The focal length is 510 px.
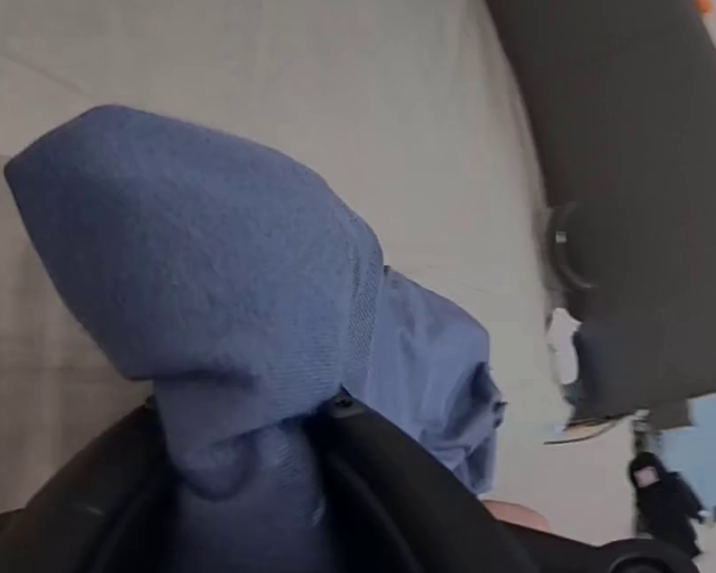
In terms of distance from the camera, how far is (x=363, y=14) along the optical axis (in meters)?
0.466

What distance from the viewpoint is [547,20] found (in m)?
1.072

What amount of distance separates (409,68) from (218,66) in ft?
1.061

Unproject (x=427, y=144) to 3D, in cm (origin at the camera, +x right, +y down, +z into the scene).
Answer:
(7.7, -15.0, 53.3)

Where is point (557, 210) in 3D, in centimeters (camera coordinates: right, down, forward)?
(38.0, -12.7, 92.3)

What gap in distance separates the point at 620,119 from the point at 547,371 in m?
0.559

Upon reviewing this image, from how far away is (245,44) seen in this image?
0.294m

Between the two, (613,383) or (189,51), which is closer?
(189,51)

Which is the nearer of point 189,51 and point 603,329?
point 189,51

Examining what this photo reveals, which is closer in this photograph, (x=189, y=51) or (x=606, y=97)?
(x=189, y=51)

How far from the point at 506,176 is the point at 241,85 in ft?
2.050

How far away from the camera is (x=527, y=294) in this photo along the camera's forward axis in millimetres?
788

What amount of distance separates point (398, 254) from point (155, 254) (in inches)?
13.97

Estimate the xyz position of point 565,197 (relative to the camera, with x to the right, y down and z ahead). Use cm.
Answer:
(45.1, -16.9, 104.2)

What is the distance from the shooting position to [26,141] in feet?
0.546

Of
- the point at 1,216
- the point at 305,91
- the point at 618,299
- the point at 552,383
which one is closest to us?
the point at 1,216

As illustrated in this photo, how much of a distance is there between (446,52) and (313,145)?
0.453 m

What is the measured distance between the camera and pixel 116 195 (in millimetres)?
74

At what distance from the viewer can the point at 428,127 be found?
1.803ft

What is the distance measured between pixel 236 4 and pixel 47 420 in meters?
0.276

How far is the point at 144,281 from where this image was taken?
0.077 metres

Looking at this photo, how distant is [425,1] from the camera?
2.195 feet

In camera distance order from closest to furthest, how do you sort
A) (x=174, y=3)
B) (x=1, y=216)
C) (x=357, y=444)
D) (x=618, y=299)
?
(x=357, y=444), (x=1, y=216), (x=174, y=3), (x=618, y=299)
